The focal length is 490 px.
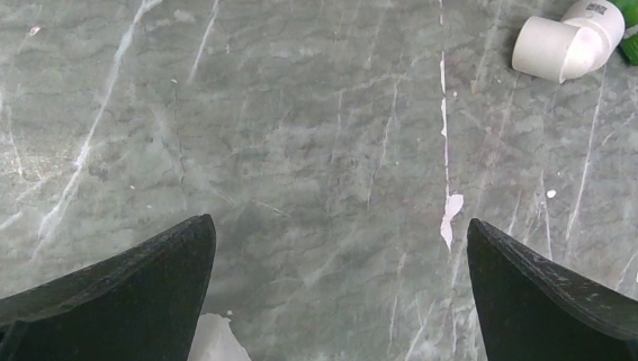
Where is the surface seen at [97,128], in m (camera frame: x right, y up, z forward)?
(-0.092, 0.022, 0.210)

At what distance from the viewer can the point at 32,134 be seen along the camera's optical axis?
0.202m

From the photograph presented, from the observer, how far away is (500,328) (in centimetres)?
11.5

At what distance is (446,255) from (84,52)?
206 millimetres

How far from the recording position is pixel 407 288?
263 mm

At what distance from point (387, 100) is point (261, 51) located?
73mm

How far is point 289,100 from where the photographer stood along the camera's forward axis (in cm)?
24.3

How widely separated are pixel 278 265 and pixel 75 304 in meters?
0.157

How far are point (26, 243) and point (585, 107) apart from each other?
336mm

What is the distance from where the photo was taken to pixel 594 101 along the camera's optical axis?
329 millimetres

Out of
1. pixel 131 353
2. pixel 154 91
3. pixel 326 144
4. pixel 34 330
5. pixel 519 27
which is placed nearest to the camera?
pixel 34 330

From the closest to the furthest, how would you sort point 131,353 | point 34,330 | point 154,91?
point 34,330
point 131,353
point 154,91

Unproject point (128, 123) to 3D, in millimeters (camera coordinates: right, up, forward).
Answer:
(-81, 25, 215)

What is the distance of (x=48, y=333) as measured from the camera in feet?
0.235

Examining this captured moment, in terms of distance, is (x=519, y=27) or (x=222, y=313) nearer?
(x=222, y=313)

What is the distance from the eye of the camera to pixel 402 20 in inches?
10.67

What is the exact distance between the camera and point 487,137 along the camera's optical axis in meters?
0.289

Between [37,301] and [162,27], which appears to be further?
[162,27]

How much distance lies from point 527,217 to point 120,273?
26.3 cm

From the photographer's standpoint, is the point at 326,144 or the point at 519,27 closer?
the point at 326,144

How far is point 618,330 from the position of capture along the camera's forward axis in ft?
0.222

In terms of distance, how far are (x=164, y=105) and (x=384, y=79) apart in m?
0.115

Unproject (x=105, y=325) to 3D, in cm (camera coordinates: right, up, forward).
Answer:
(-3.6, -2.5, 8.7)
